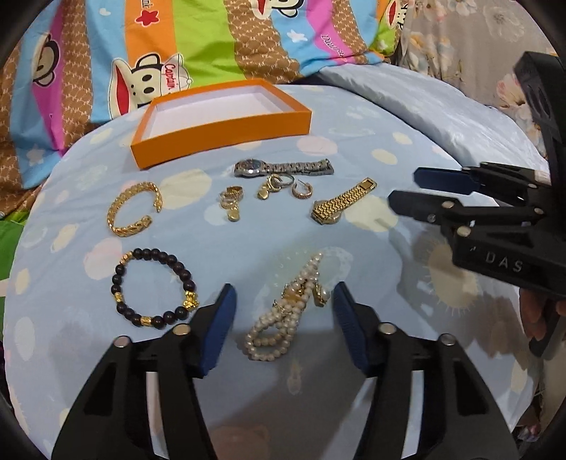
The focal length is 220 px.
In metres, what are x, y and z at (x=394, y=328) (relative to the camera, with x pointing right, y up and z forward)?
(0.044, -0.039, 0.071)

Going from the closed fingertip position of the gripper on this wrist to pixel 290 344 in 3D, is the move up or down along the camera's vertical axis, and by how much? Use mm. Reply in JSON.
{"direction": "down", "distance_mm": 28}

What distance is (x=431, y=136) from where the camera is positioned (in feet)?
0.965

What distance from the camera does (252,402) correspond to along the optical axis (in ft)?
0.284

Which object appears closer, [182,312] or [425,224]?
[182,312]

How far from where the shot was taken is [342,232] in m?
0.157

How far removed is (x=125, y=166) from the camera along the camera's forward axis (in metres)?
0.204

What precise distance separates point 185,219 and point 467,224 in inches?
7.39

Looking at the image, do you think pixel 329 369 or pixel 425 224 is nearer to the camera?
pixel 329 369

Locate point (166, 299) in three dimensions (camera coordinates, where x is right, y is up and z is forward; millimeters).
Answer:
(-73, -44, 119)

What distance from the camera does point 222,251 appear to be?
0.144 metres

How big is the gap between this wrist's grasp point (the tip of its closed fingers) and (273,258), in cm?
2.1

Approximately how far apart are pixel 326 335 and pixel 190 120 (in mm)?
320

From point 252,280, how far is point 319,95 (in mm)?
397

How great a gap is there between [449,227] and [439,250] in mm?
79

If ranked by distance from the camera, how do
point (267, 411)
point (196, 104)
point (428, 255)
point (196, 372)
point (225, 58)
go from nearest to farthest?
point (196, 372) → point (267, 411) → point (428, 255) → point (196, 104) → point (225, 58)

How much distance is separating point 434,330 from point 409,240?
0.248ft

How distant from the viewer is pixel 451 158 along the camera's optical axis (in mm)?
264

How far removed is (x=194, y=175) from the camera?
0.628ft

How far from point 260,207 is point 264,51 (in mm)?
534

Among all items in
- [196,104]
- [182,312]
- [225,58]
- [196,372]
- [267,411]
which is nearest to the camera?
[196,372]

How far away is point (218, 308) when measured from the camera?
0.092 m

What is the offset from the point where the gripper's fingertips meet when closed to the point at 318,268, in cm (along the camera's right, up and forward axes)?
(2.3, 1.0, 0.7)

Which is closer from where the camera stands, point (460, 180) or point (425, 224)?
point (460, 180)

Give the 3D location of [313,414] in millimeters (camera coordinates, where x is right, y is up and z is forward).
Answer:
(16, -97, 83)

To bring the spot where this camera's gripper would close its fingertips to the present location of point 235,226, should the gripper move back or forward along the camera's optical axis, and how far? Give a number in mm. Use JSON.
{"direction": "forward", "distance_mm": 27}

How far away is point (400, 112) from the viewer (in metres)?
0.331
